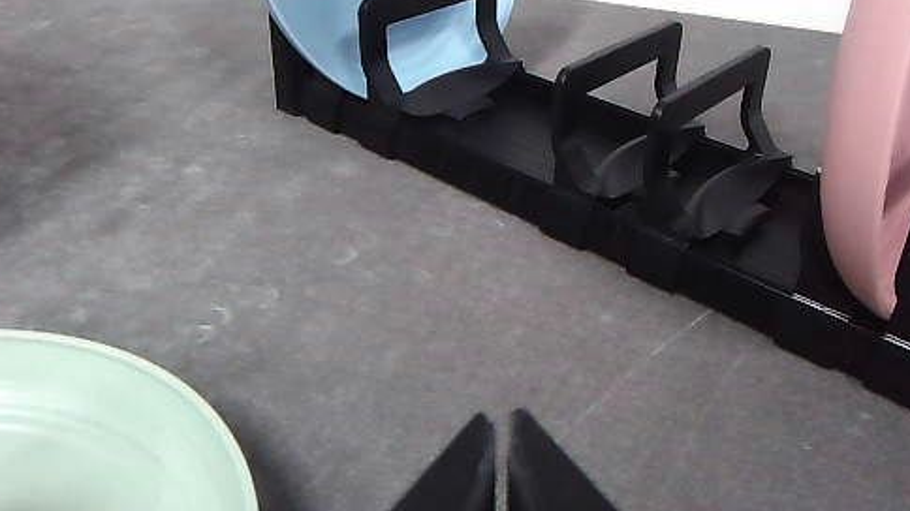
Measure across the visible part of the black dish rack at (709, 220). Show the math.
Physical size ≈ 11.4 cm
Edges: (636, 275), (741, 55)
Size in the image = √((741 - 636)² + (275 - 55)²) = 244 px
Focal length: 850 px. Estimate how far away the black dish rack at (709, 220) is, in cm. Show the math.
Distance from the camera = focal length · physical size / size in the image = 850 · 11.4 / 244 = 39.7 cm
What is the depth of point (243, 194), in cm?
40.9
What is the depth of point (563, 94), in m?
0.367
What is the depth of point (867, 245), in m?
0.272
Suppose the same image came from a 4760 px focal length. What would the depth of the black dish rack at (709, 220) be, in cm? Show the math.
Distance from the camera = focal length · physical size / size in the image = 4760 · 11.4 / 244 = 222.4 cm
